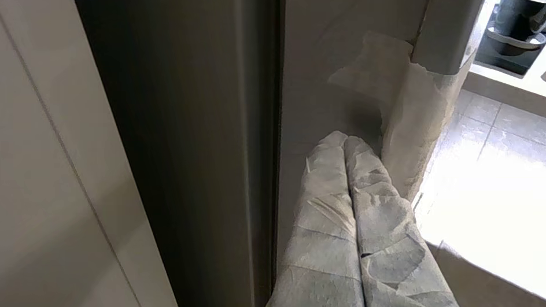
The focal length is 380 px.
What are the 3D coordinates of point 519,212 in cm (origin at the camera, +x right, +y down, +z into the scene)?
(103.7, 24.8, 148.0)

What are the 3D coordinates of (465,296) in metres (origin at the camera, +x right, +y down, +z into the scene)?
(0.661, 0.490, 1.211)

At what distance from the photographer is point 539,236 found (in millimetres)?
1394

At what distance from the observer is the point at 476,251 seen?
1337mm

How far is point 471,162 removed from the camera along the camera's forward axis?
5.533 feet

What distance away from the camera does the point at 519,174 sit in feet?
5.381

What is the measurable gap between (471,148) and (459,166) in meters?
0.167

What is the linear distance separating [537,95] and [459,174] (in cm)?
105.9

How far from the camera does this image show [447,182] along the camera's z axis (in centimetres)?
158.8

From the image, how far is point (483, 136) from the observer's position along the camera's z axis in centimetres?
182.4

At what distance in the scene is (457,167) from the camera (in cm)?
165.3

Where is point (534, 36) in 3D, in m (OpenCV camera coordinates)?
(0.568, -0.256, 0.770)

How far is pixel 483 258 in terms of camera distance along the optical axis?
1316 millimetres

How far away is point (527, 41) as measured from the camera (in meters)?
0.766
